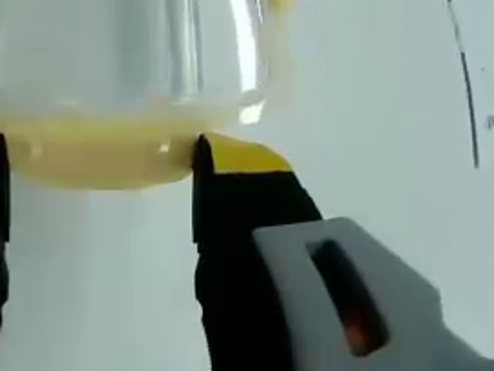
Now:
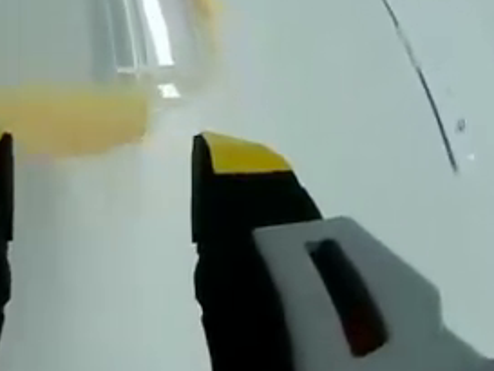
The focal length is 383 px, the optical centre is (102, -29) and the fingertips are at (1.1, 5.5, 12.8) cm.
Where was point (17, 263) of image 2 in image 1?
[14, 265]
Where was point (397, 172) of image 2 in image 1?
[421, 172]
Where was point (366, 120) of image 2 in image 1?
[402, 110]
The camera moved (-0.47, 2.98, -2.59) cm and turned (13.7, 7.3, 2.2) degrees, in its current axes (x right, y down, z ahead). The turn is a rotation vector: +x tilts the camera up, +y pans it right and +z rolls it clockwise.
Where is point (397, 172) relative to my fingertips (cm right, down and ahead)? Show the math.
Same point in image 1: (421, 172)
Lens distortion: significant, but it mostly cancels in the depth
Without the rotation = (421, 172) rotated by (-13.7, -7.3, -2.2) degrees = (397, 265)
Parallax in y = 265 - 172 = 93 px
Pixels from centre = 265 - (-29) = 294 px
Depth = (focal length × move down - pixels from centre × move ahead) / parallax = (383 × 2.98 - 294 × (-2.59)) / 93 = (1141.34 - (-761.46)) / 93 = 1902.8 / 93 = 20.5 cm
Right of the camera ≈ 23.5 cm
Down from the camera ≈ 16.1 cm
From the fingertips = (right, down, depth) - fingertips = (23.5, 16.1, 20.5) - (1.1, 5.5, 12.8) = (22.4, 10.6, 7.7) cm
Would the fingertips close on that exact spot? no
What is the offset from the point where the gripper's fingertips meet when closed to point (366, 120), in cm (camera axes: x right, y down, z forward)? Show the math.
Same point in image 1: (402, 110)
Lens distortion: significant, but it mostly cancels in the depth
Without the rotation = (402, 110) rotated by (-13.7, -7.3, -2.2) degrees = (365, 195)
Parallax in y = 195 - 120 = 75 px
Pixels from centre = 195 - (-29) = 224 px
Depth = (focal length × move down - pixels from centre × move ahead) / parallax = (383 × 2.98 - 224 × (-2.59)) / 75 = (1141.34 - (-580.16)) / 75 = 1721.5 / 75 = 23.0 cm
Right of the camera ≈ 20.6 cm
Down from the camera ≈ 11.7 cm
From the fingertips = (right, down, depth) - fingertips = (20.6, 11.7, 23.0) - (1.1, 5.5, 12.8) = (19.5, 6.2, 10.2) cm
Would the fingertips close on that exact spot? no
